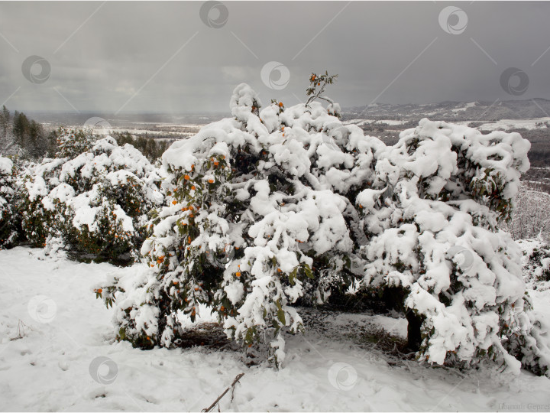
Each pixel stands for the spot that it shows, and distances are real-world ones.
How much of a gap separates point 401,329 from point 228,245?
15.2 ft

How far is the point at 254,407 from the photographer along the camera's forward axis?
150 inches

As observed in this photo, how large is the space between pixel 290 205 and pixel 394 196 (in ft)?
5.89

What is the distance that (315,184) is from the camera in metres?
5.14

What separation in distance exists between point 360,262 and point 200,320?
3.97 meters

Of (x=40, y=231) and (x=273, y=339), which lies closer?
(x=273, y=339)

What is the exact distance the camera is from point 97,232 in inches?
343

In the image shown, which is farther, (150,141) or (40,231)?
(150,141)

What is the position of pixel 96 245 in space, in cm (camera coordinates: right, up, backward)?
(-541, -119, -900)

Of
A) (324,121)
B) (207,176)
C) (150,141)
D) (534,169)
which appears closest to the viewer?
(207,176)

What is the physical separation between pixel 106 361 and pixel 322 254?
346 cm

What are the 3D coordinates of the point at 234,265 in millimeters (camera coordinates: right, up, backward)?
(-598, -861, -4398)

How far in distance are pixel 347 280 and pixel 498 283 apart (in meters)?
2.01

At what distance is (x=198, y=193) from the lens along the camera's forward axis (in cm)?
412

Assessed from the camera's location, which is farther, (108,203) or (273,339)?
(108,203)

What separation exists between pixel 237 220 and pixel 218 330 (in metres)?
2.59

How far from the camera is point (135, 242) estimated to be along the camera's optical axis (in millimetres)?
9438

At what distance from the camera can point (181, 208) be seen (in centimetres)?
461

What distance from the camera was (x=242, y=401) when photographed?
3901 millimetres

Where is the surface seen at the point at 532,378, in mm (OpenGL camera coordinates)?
(3969, -2644, -4841)

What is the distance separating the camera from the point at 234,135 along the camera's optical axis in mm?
4515

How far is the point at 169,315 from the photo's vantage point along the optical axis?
4937mm

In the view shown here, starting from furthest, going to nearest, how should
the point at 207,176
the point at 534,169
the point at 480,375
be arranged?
the point at 534,169
the point at 480,375
the point at 207,176
